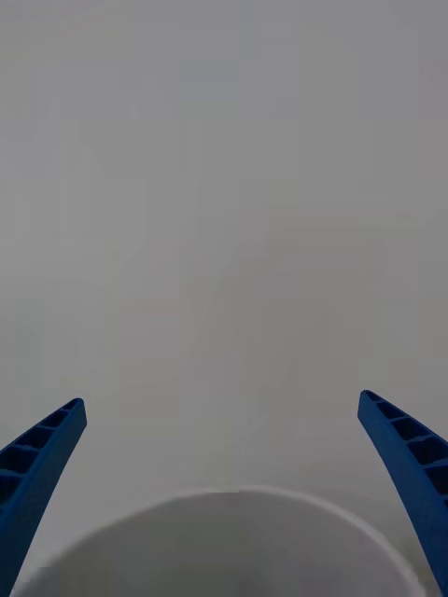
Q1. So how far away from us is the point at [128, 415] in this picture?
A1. About 0.339 meters

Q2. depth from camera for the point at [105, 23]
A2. About 0.333 meters

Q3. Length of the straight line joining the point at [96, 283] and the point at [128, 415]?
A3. About 0.128 meters

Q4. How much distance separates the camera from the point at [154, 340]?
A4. About 0.326 meters

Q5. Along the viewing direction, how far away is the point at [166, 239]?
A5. About 0.321 meters

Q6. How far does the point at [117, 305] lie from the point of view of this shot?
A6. About 0.340 meters

